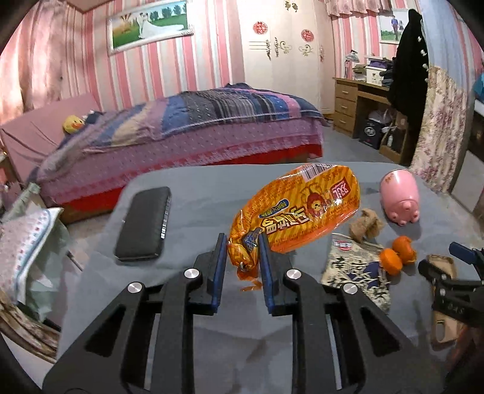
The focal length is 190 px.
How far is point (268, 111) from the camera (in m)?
1.02
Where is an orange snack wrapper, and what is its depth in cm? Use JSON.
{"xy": [306, 203], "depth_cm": 14.2}
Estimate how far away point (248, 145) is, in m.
1.08
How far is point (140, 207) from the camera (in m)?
0.29
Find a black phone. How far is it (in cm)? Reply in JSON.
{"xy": [143, 230], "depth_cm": 25.2}
